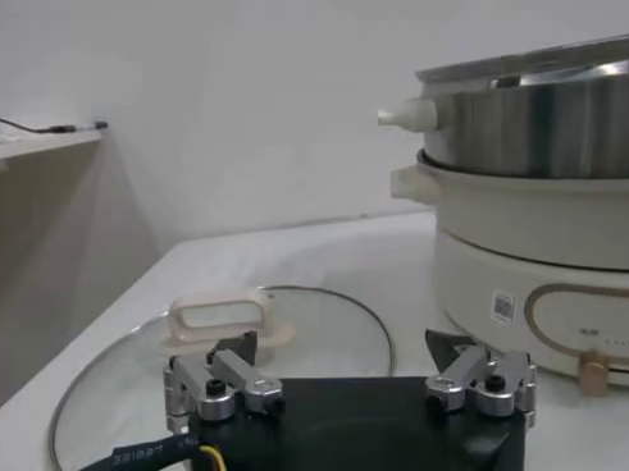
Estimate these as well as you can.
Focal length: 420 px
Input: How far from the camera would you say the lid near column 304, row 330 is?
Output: 406 mm
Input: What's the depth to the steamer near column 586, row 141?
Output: 231 mm
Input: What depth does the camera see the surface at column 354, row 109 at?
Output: 668 mm
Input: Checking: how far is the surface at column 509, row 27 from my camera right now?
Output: 609 mm
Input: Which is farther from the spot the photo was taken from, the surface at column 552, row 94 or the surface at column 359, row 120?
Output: the surface at column 359, row 120
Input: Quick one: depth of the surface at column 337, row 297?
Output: 459 mm
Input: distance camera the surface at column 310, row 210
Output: 730 mm
